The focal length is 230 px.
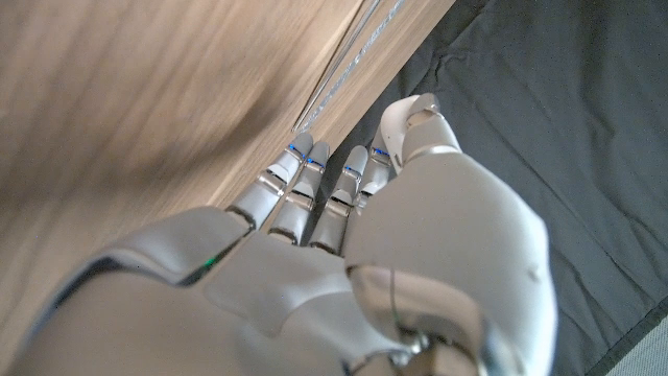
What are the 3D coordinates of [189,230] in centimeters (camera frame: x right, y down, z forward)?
(-4.4, 0.9, 6.9)

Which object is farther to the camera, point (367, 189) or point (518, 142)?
point (518, 142)

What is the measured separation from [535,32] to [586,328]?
64.4cm

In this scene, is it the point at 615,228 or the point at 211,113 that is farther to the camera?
the point at 615,228

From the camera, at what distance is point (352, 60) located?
0.26 m

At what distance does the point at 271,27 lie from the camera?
0.14 metres

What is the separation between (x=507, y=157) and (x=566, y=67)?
0.704ft

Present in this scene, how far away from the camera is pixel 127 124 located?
0.11 metres

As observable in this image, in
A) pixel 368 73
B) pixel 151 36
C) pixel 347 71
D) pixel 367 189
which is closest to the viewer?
pixel 151 36

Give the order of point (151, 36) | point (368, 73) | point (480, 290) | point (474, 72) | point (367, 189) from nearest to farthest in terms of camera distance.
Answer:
point (480, 290) → point (151, 36) → point (367, 189) → point (368, 73) → point (474, 72)

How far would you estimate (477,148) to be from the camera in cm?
53.0

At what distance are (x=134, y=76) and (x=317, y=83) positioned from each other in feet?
0.54

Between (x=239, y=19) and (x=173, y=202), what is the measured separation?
0.13m

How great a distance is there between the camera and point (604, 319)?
1.813 feet

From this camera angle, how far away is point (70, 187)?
10.7 centimetres

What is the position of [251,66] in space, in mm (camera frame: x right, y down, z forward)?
(-55, -76, 146)

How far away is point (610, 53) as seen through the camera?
50.5 cm

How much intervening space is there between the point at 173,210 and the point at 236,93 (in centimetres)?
10.3

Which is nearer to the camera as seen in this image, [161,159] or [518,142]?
[161,159]

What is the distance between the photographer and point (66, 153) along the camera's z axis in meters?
0.10

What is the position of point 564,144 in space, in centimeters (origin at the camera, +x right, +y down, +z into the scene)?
(51.0, -10.7, 52.5)

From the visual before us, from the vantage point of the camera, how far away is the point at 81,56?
8.0cm

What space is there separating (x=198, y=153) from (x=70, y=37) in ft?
0.30
